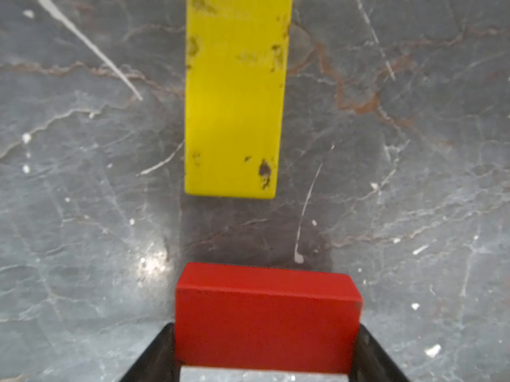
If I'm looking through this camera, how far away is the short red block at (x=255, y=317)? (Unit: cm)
Approx. 8.7 centimetres.

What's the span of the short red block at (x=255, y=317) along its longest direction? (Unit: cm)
Approx. 6.2 centimetres.

